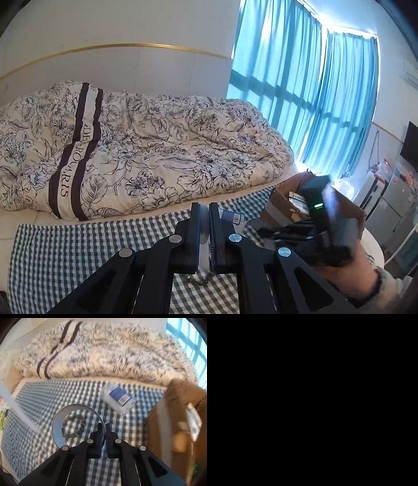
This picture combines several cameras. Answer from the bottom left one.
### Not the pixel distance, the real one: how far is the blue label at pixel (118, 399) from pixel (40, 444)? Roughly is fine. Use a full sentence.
In the real scene, the blue label at pixel (118, 399) and pixel (40, 444) are separated by 275 millimeters, point to point.

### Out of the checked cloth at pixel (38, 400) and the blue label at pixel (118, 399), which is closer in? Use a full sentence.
Comparing how far the checked cloth at pixel (38, 400) and the blue label at pixel (118, 399) are from the camera, the nearer is the blue label.

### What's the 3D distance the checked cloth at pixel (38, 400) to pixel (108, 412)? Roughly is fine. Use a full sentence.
A string stretched from the checked cloth at pixel (38, 400) to pixel (108, 412) would measure 311 millimeters.

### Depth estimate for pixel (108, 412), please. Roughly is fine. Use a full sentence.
Pixel (108, 412) lies at roughly 229 millimeters from the camera.

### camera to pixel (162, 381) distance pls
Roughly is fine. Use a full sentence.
Pixel (162, 381) sits 243 millimeters from the camera.

